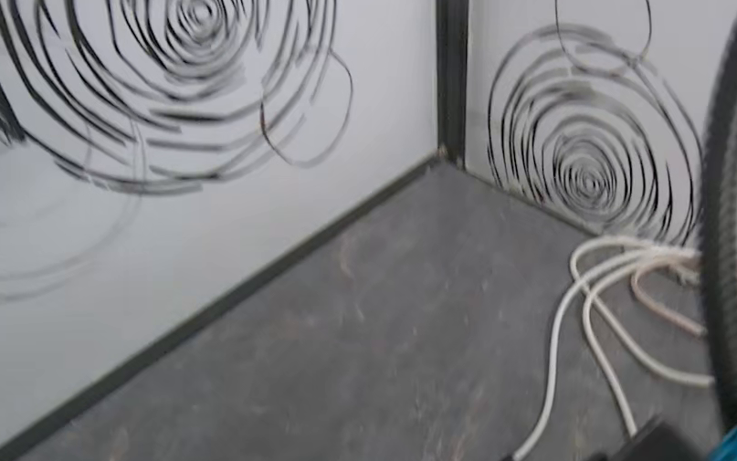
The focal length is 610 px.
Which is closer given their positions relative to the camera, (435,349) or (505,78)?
(435,349)

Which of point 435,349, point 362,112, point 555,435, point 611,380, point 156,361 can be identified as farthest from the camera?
point 362,112

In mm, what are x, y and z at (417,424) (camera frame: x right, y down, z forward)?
(45, 166, 549)

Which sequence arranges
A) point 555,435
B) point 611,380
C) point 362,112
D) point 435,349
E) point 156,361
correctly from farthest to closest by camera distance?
point 362,112 → point 156,361 → point 435,349 → point 611,380 → point 555,435

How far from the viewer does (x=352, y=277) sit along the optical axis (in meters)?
0.703

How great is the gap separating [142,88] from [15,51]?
0.297 ft

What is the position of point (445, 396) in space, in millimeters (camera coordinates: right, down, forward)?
(73, 148, 570)

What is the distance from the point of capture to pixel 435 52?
0.830m

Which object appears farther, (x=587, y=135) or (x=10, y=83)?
(x=587, y=135)

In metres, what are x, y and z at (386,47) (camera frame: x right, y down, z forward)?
(0.031, -0.193, 0.774)

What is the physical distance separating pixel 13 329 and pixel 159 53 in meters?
0.247

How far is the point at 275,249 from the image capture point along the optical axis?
2.494 ft

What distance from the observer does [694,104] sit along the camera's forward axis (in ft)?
2.045

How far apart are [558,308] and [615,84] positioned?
25.4 cm

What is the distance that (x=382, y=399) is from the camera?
0.577m

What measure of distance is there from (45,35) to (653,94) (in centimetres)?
54.8

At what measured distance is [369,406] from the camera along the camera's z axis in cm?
57.1

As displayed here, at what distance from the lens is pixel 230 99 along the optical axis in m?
0.664

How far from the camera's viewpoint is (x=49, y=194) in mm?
583

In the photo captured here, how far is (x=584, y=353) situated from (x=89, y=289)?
463 millimetres

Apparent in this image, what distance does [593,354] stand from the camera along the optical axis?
58.6cm

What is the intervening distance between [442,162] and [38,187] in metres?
0.455

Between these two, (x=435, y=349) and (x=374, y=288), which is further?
(x=374, y=288)
